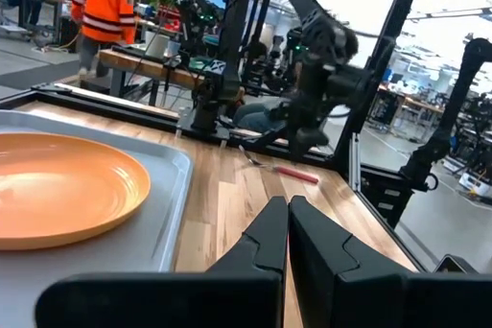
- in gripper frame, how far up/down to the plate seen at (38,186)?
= 11.4 centimetres down
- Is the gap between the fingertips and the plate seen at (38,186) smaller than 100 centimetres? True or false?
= true
